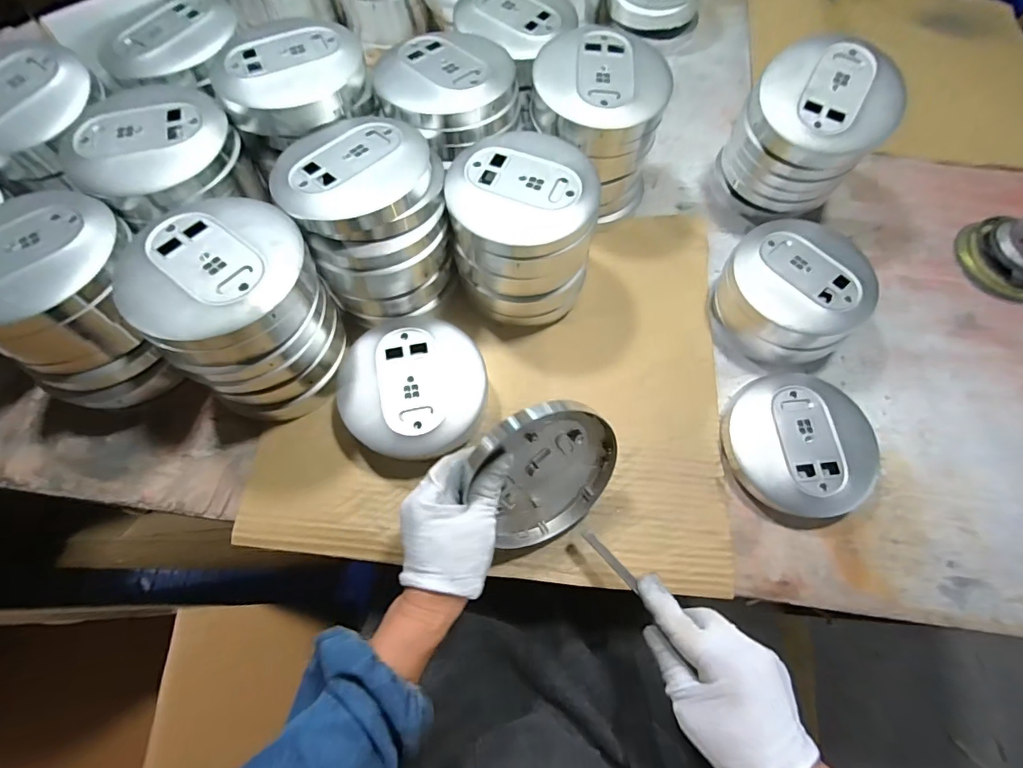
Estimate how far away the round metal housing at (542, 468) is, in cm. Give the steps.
Edge pixels: (463, 496), (596, 413)
Real size ≈ 13.2 cm
Size in pixels = √((596 − 463)² + (496 − 413)²) = 157 px
Focal length ≈ 470 px
Distance = focal length × real size ÷ size in pixels = 470 × 13.2 ÷ 157 = 39.5 cm
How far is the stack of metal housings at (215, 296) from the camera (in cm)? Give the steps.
Edge pixels: (150, 226), (330, 396)
Real size ≈ 22.0 cm
Size in pixels = √((330 − 150)² + (396 − 226)²) = 248 px
Distance = focal length × real size ÷ size in pixels = 470 × 22.0 ÷ 248 = 41.7 cm
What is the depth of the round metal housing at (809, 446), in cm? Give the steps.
Edge pixels: (722, 446), (879, 446)
Real size ≈ 15.0 cm
Size in pixels = 879 − 722 = 157 px
Distance = focal length × real size ÷ size in pixels = 470 × 15.0 ÷ 157 = 44.9 cm
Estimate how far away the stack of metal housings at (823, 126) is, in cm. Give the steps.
Edge pixels: (881, 50), (734, 206)
Real size ≈ 23.8 cm
Size in pixels = √((881 − 734)² + (206 − 50)²) = 214 px
Distance = focal length × real size ÷ size in pixels = 470 × 23.8 ÷ 214 = 52.3 cm
